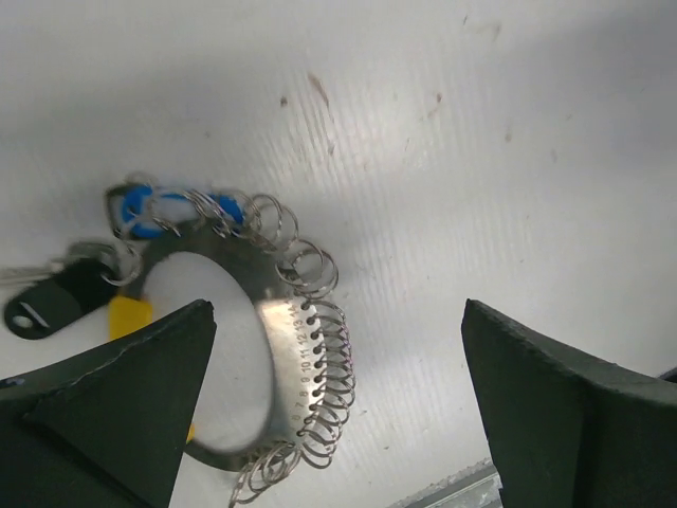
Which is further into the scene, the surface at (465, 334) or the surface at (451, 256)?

The surface at (451, 256)

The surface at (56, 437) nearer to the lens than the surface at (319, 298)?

Yes

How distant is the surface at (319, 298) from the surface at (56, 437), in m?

Roughly 0.140 m

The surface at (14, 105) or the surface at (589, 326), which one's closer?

The surface at (14, 105)

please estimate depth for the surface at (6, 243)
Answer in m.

Roughly 0.165 m

